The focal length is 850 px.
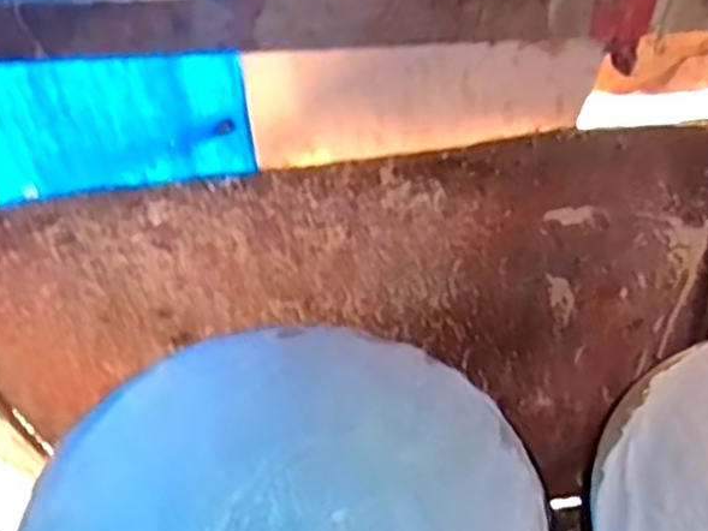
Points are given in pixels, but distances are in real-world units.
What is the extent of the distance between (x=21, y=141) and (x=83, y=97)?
8.3cm

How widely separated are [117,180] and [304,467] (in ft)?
1.217

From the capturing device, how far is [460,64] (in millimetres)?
759

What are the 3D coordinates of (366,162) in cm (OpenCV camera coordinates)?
(1.4, -9.6, 83.0)

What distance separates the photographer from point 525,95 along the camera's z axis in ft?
2.610

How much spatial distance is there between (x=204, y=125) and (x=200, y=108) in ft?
0.054

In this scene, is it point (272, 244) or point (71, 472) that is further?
point (272, 244)

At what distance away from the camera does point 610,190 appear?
34.27 inches

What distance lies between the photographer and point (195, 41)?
26.85 inches

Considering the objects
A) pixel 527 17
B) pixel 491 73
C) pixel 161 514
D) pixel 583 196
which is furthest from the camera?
pixel 583 196

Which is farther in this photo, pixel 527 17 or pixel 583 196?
pixel 583 196

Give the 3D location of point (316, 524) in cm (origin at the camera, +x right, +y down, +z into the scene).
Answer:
(-2.6, 18.3, 59.2)

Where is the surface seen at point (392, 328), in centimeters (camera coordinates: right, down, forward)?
(4.7, 7.6, 100.3)

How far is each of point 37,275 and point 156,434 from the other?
0.335 meters

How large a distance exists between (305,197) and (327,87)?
0.114m

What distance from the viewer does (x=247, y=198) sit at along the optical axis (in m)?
0.851

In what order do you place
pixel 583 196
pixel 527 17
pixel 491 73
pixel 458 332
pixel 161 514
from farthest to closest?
pixel 458 332
pixel 583 196
pixel 491 73
pixel 527 17
pixel 161 514

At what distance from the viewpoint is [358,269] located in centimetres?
92.7

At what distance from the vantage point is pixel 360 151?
84.3 cm

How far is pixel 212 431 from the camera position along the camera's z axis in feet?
2.118

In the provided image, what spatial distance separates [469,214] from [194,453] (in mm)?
395

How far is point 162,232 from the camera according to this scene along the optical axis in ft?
2.859

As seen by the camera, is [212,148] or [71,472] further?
[212,148]
